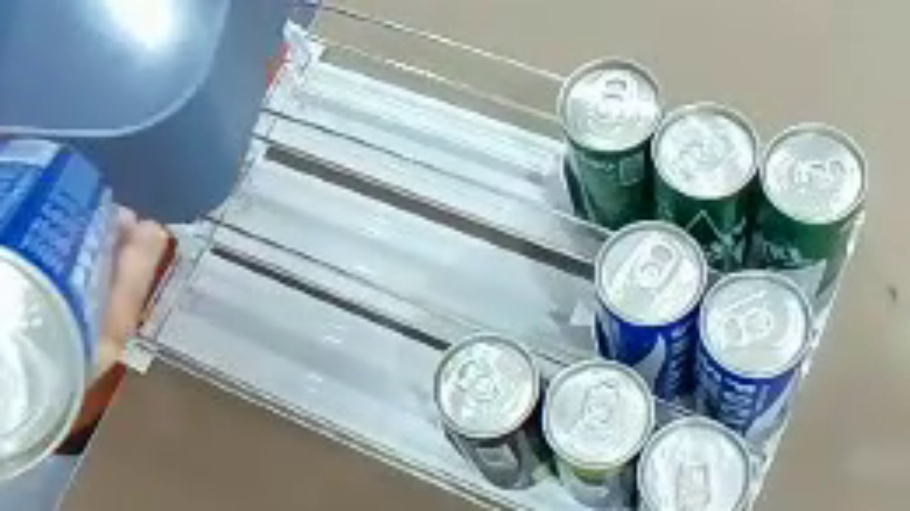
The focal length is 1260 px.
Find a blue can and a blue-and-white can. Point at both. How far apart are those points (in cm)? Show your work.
Blue can: pixel (652, 274), depth ≈ 56.3 cm
Blue-and-white can: pixel (754, 327), depth ≈ 54.3 cm
Difference in the image plane ≈ 4.9 cm
Depth difference = 56.3 - 54.3 = 2.0 cm
Distance = sqrt(difference in the image plane^2 + depth difference^2) = sqrt(4.9^2 + 2.0^2) = 5.3 cm
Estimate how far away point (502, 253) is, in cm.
73.2
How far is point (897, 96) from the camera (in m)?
0.71
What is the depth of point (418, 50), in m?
0.81
